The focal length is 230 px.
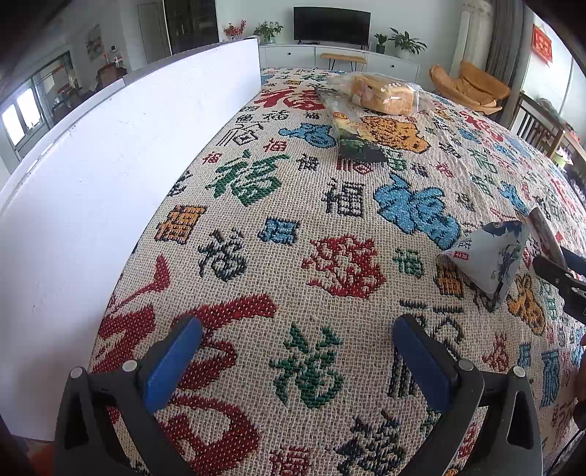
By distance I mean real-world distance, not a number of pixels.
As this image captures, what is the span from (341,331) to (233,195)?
120mm

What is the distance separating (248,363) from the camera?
0.325 feet

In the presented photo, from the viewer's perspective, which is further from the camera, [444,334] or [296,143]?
[296,143]

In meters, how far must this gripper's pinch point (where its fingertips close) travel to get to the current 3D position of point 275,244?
0.042

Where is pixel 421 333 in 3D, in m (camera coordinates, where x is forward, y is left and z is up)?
(0.083, -0.054, -0.036)

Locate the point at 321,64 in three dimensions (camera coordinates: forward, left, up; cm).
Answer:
(186.7, -28.0, 209.5)

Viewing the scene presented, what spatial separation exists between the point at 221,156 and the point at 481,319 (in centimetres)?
24.7

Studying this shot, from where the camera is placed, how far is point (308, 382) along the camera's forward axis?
0.309ft

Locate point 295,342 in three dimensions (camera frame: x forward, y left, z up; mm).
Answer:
(105, 0, -45)

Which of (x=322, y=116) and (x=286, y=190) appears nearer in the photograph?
(x=286, y=190)

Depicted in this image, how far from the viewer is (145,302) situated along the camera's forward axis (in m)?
0.114

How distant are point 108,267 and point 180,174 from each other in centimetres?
10.4

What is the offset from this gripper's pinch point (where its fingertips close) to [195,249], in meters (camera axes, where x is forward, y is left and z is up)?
(0.004, 0.064, 0.036)

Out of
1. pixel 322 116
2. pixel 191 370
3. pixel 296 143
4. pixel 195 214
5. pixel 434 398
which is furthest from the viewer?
pixel 322 116

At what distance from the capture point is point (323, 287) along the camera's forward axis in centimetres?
12.1

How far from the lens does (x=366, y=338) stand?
0.105 m

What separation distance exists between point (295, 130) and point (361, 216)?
131mm

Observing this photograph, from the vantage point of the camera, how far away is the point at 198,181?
172 mm

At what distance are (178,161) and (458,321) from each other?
0.242 meters

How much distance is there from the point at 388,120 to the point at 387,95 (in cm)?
3.6

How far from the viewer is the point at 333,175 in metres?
0.173

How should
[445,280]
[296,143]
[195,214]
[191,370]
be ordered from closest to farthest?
[191,370] → [445,280] → [195,214] → [296,143]

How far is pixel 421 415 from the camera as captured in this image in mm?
79

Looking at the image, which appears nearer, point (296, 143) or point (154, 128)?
point (154, 128)

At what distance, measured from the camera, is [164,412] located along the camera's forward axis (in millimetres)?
80

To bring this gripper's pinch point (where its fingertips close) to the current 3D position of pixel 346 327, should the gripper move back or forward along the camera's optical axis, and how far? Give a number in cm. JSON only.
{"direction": "back", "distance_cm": 2.2}

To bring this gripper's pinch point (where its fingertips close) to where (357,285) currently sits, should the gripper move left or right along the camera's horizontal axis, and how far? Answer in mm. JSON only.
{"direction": "right", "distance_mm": 34}
